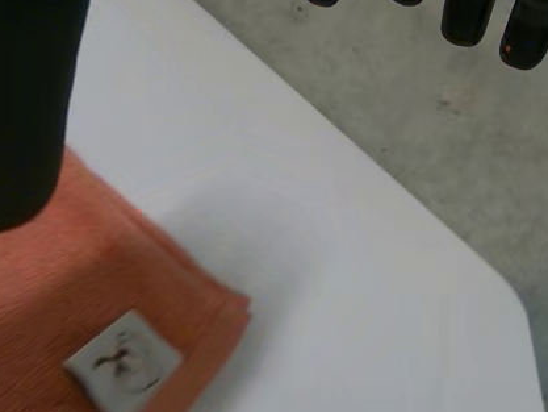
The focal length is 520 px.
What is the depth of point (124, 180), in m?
0.320
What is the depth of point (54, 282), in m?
0.238
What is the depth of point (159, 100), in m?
0.418
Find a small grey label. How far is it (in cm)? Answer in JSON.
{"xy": [128, 362], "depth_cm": 23.1}
